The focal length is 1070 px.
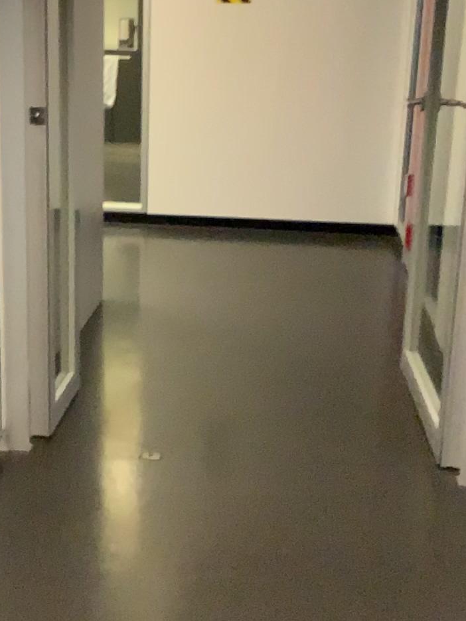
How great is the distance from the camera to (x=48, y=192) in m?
3.36

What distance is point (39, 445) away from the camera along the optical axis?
3420 millimetres

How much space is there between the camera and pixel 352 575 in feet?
9.19

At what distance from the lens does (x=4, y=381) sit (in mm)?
3120

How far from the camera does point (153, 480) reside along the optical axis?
10.7 ft

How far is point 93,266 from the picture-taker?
4.39m

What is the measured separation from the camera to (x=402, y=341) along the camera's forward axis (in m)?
4.21

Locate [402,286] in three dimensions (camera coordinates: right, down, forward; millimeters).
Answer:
(677, -98, 4335)

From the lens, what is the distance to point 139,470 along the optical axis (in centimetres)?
330

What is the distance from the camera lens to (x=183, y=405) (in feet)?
12.5
